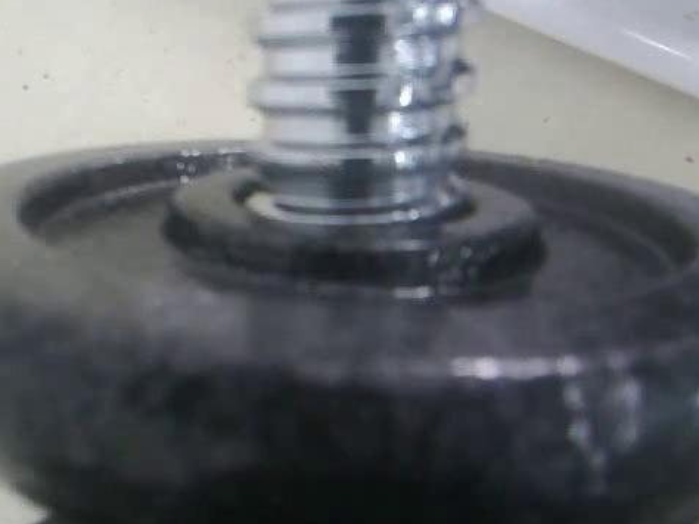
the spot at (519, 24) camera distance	19 cm.
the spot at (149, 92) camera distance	19 cm.
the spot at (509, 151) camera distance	19 cm.
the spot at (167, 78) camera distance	19 cm.
